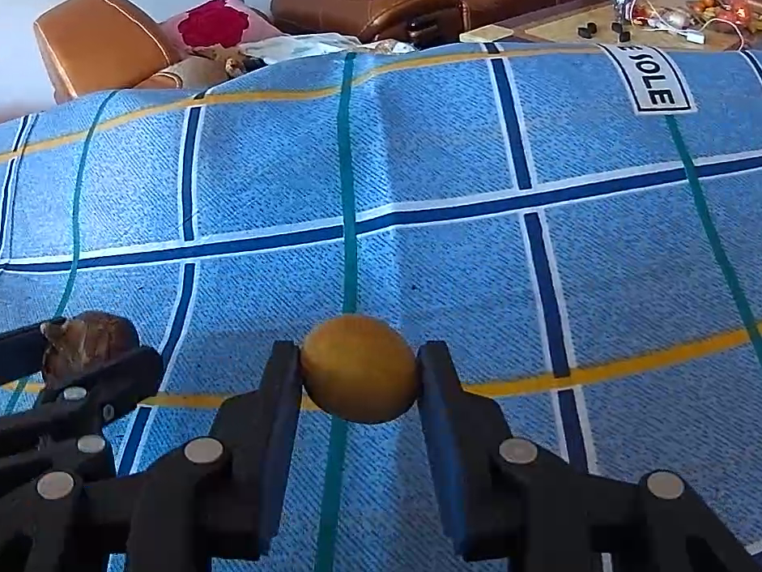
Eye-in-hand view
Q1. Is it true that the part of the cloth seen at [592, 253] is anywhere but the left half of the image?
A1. yes

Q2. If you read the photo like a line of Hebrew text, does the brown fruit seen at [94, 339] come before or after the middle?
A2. after

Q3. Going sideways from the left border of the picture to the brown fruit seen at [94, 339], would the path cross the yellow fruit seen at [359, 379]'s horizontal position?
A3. no

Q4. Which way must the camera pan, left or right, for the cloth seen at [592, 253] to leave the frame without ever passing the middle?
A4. left

